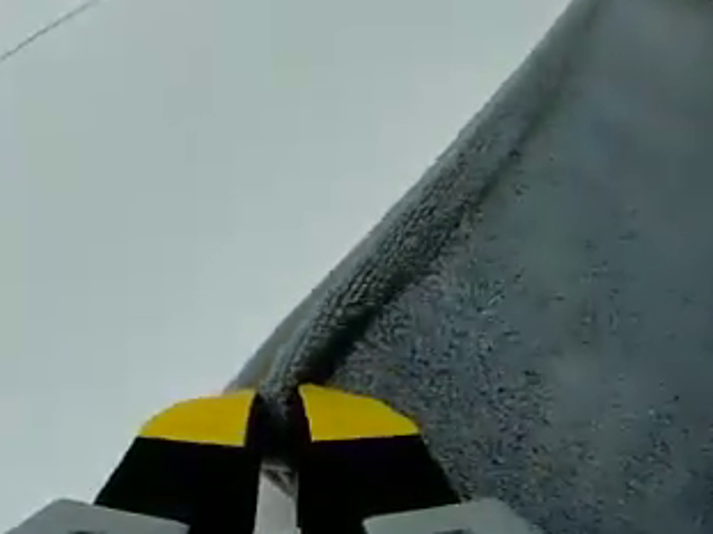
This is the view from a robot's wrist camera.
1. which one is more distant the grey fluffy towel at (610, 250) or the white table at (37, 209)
The white table is the more distant one.
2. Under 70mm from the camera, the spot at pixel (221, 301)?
No
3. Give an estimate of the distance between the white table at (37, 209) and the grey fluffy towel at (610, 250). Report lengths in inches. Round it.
roughly 9in
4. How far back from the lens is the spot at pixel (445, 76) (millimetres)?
I'd say 213mm.
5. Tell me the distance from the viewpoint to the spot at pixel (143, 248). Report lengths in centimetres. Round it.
It's roughly 17cm from the lens.
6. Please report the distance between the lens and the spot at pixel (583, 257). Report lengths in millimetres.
Roughly 152mm.
